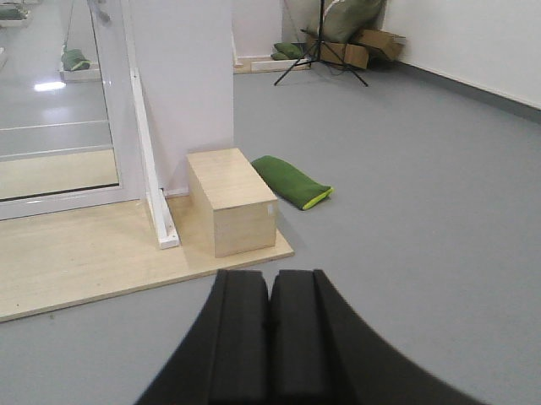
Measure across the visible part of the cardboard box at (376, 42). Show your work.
Physical size ~ 22.7 cm
Edge pixels: (373, 55), (379, 31)
Size in the image = sqrt((379 - 373)**2 + (55 - 31)**2) = 25 px
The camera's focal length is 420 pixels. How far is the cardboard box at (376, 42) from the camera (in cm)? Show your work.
Depth = focal length * physical size / size in the image = 420 * 22.7 / 25 = 381.4 cm
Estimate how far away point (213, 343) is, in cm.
10.0
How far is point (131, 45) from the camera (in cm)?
157.3
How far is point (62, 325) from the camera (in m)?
1.236
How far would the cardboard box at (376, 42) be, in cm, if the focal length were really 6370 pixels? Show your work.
Depth = focal length * physical size / size in the image = 6370 * 22.7 / 25 = 5784.0 cm
